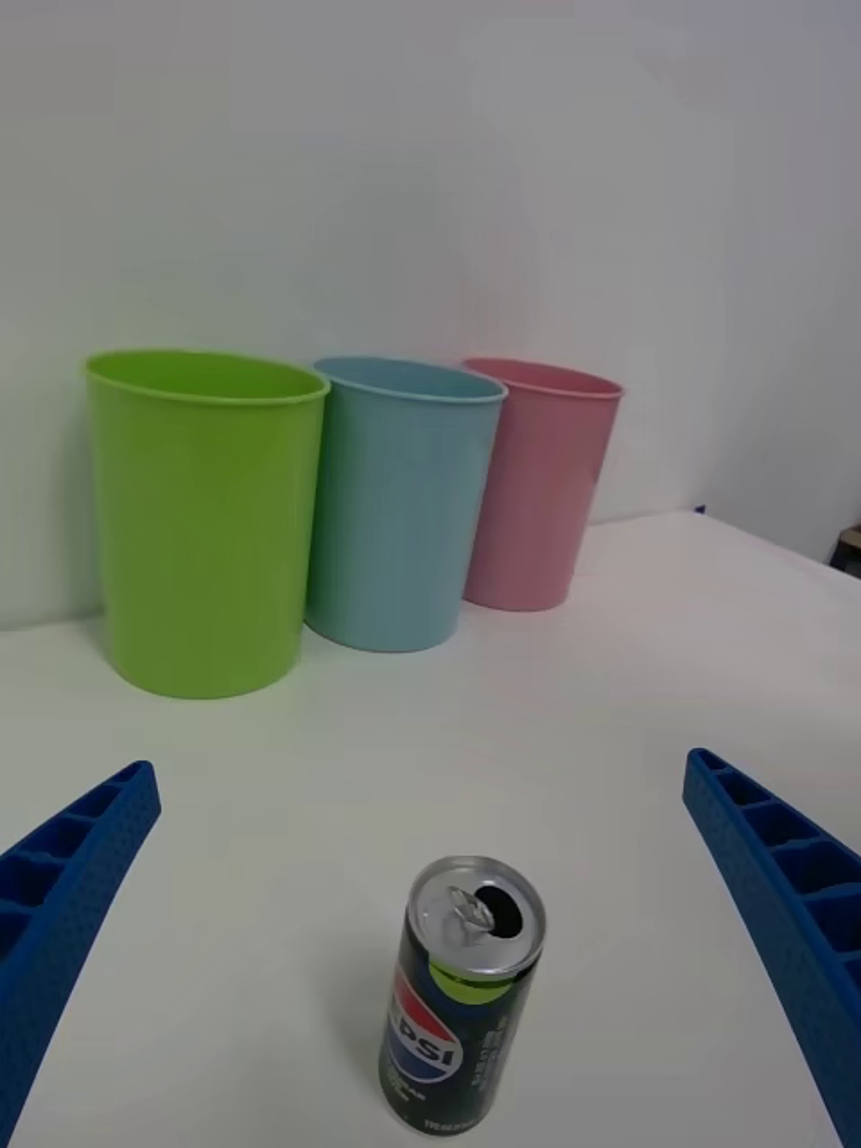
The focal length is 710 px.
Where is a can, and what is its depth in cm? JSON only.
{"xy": [461, 992], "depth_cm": 24.3}
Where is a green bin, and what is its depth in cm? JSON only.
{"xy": [198, 519], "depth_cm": 45.4}
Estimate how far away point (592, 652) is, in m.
0.661
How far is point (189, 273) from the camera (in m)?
0.534
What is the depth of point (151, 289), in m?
0.523
